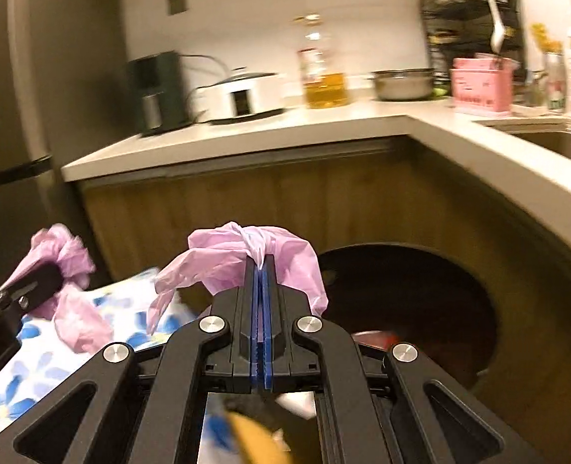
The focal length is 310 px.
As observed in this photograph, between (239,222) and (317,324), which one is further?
(239,222)

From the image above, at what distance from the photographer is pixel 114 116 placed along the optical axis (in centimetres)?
100.3

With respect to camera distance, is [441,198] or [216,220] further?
[216,220]

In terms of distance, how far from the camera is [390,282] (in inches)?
13.67

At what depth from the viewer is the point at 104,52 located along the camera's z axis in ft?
2.91

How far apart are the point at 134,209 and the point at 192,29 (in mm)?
809

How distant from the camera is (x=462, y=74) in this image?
572 millimetres

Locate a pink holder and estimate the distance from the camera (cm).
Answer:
(478,83), 53.5 cm

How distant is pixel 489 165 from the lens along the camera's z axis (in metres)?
0.33

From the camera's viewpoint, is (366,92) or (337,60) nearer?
(337,60)

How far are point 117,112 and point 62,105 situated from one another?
330 millimetres

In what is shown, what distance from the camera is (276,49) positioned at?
3.497 feet

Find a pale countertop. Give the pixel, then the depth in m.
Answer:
(288,126), 0.676 m

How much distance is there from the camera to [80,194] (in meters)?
0.80

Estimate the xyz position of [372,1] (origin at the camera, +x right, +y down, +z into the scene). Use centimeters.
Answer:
(38.9, -92.4, 95.6)

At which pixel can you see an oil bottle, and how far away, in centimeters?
(321, 66), 90.5 centimeters

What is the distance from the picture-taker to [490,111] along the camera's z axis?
53.9 centimetres

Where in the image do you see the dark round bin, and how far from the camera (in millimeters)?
(453, 296), 286 millimeters

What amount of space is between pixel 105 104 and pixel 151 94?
8.31 inches

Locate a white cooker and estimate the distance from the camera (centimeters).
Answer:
(243, 96), 86.8 centimeters

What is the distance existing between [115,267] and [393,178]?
0.91m

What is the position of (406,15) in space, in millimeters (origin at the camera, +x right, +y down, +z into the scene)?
(536, -878, 972)
